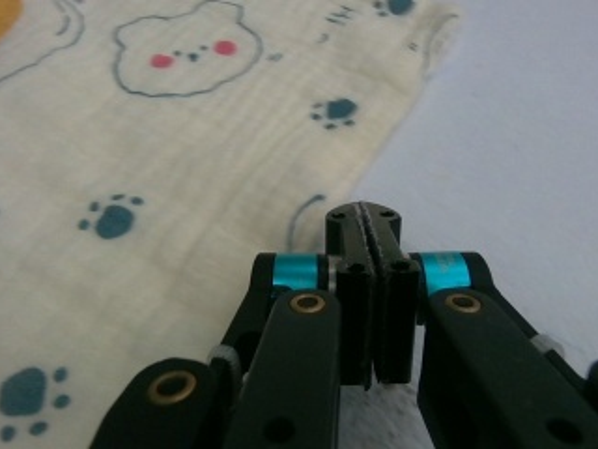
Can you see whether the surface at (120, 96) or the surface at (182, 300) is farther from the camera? The surface at (120, 96)
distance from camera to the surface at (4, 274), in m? 0.108 m
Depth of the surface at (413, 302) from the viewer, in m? 0.076 m
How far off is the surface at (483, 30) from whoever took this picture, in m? 0.159 m
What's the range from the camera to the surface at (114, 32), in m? 0.154 m
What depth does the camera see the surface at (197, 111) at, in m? 0.136 m
